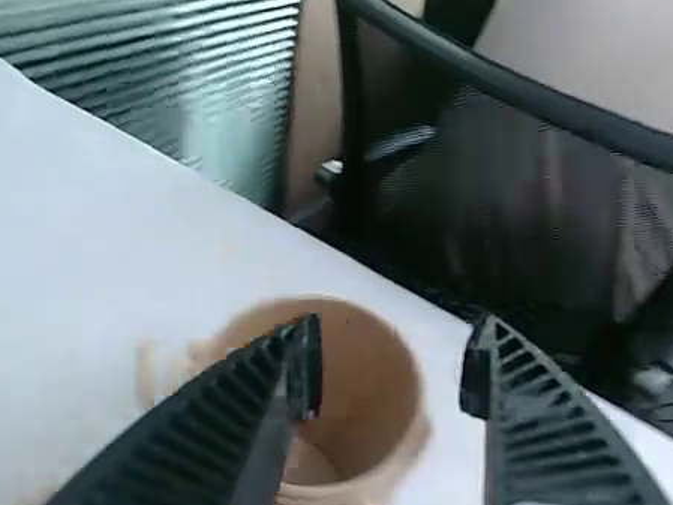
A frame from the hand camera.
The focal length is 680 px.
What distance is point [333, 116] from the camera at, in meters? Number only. 1.293
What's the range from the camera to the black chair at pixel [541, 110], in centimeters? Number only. 56.0
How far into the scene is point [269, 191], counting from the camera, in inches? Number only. 55.9
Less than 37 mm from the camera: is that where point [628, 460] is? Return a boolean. false
